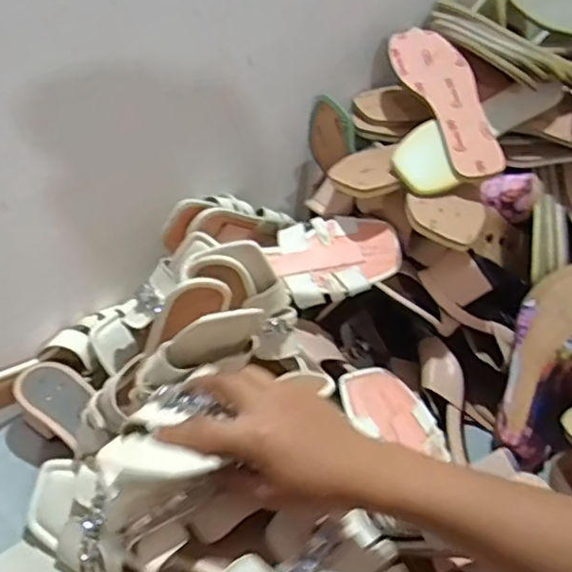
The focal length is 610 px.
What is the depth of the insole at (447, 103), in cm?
72.6
